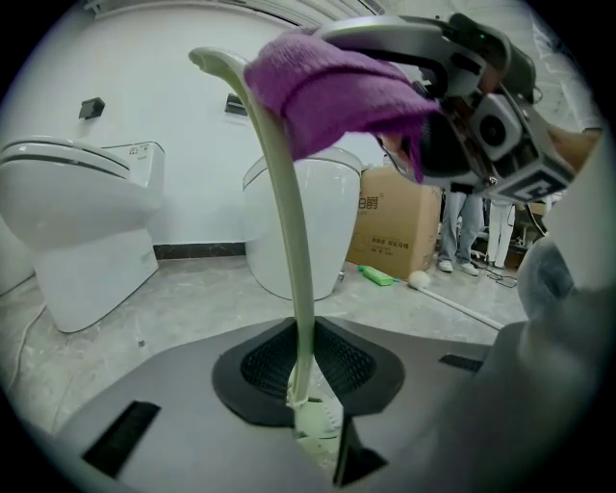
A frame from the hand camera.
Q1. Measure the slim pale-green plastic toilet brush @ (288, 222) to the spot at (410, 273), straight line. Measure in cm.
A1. 83.9 cm

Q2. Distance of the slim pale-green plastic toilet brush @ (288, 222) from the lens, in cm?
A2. 8.5 cm

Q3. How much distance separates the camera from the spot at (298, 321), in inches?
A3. 3.8 in

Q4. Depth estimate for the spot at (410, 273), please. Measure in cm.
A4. 67.7 cm

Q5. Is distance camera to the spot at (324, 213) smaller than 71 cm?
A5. yes

